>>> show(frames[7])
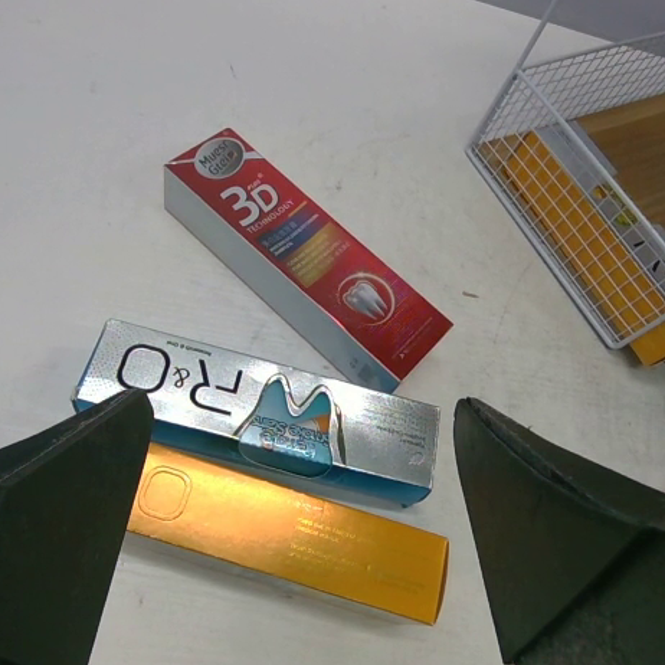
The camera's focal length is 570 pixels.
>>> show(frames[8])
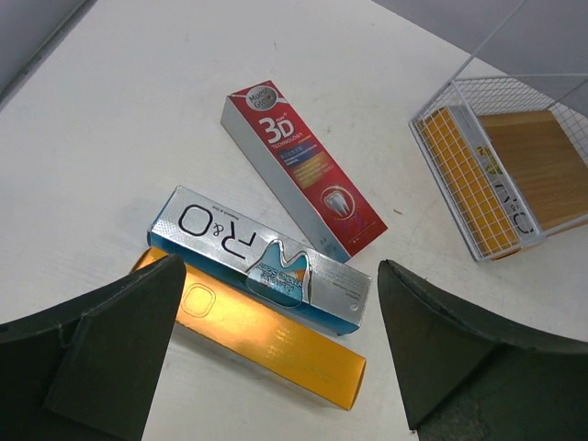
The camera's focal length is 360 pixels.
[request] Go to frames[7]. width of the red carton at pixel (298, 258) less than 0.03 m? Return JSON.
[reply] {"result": false}
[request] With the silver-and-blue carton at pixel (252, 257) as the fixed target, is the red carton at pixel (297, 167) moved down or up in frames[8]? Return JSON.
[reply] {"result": "down"}
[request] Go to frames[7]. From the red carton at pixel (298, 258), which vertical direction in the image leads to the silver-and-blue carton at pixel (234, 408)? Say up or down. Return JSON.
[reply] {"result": "down"}
